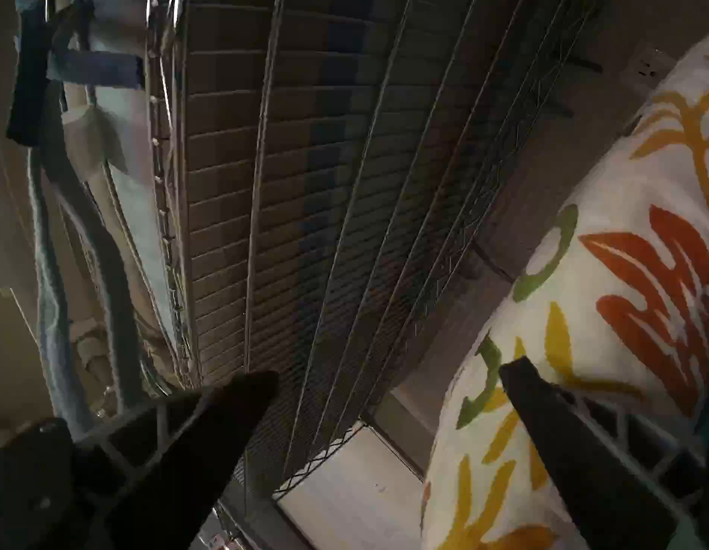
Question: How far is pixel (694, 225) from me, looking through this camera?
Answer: The depth is 11.0 cm.

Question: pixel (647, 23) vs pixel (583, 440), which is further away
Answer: I think pixel (647, 23).

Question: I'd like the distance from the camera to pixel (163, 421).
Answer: 7.6 cm from the camera.

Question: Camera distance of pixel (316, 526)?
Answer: Close to 204.1 cm.

